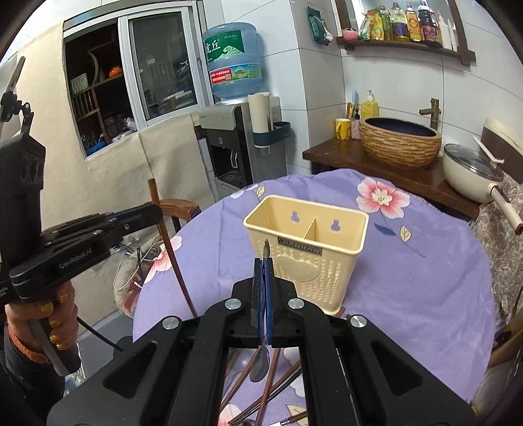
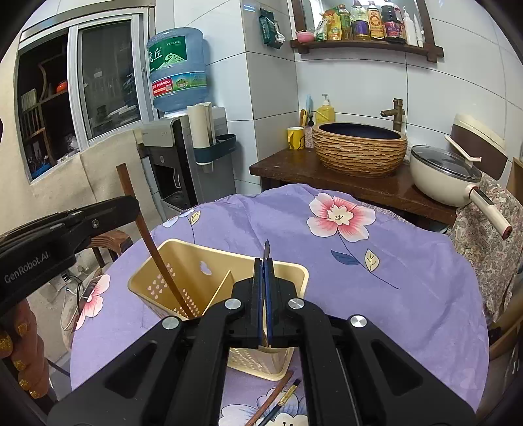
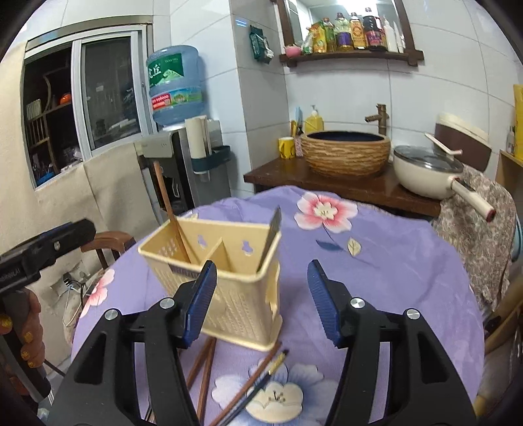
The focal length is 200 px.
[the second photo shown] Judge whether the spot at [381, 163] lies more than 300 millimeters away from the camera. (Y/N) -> Y
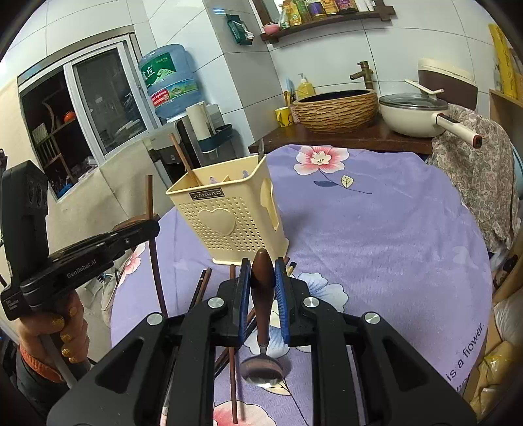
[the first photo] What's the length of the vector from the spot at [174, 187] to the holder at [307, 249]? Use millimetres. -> 995
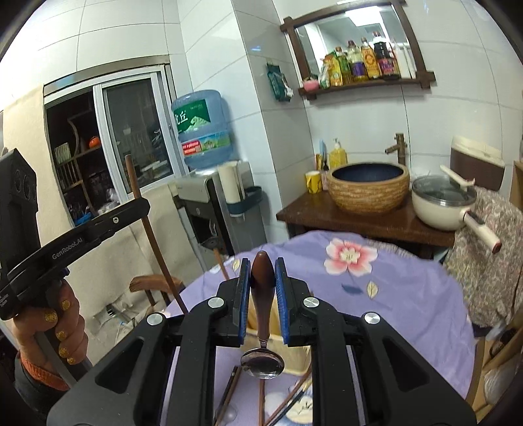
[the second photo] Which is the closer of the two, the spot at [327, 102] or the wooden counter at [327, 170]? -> wooden counter at [327, 170]
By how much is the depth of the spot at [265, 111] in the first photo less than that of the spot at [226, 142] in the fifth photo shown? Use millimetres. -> 207
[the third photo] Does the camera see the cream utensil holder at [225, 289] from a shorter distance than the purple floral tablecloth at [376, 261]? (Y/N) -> Y
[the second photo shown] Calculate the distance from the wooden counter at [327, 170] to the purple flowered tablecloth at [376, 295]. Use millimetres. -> 523
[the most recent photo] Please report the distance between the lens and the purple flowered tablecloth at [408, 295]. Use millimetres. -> 335
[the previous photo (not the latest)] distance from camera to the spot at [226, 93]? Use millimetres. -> 865
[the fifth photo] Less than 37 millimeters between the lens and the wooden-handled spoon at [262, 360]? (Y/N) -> N
